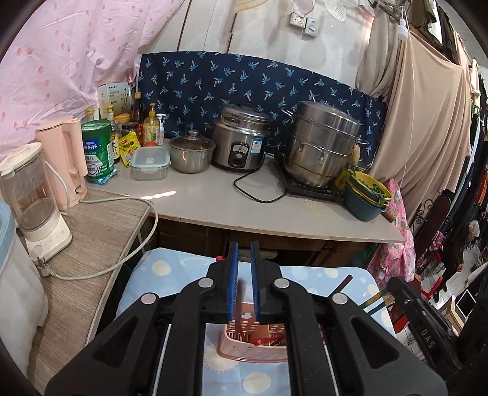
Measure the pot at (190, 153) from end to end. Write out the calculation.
Physical span ≈ 17.2 cm
Edges: (192, 129), (192, 173)
Span in pixels = 173 - 129 = 44 px
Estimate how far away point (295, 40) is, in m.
0.757
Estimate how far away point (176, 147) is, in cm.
65.2
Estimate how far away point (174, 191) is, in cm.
59.4
